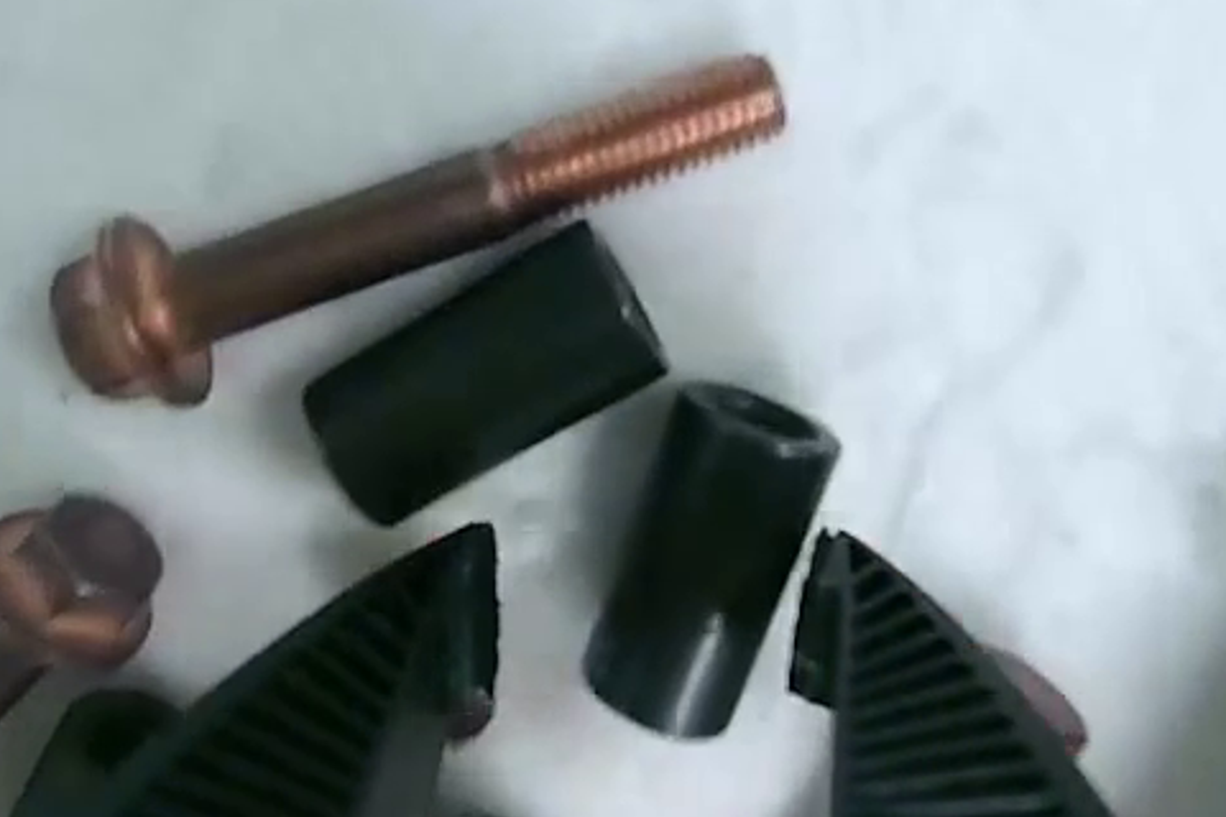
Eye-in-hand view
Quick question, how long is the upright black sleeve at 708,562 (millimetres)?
roughly 37 millimetres

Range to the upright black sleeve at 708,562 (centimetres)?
roughly 11.7 centimetres

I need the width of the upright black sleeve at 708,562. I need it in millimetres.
roughly 17 millimetres

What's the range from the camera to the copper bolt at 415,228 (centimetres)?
roughly 11.4 centimetres

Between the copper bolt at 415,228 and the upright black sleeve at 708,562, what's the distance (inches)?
roughly 1.8 inches

